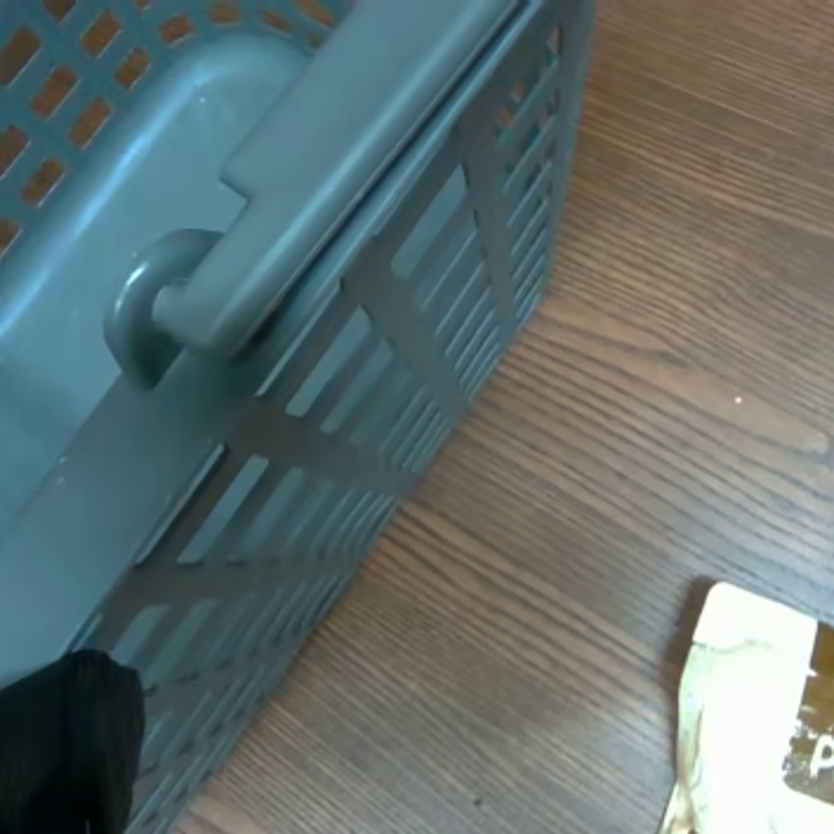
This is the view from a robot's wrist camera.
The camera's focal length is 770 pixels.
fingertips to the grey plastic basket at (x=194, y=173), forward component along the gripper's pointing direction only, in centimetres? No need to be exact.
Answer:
33 centimetres.
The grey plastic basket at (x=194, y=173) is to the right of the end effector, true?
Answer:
No.
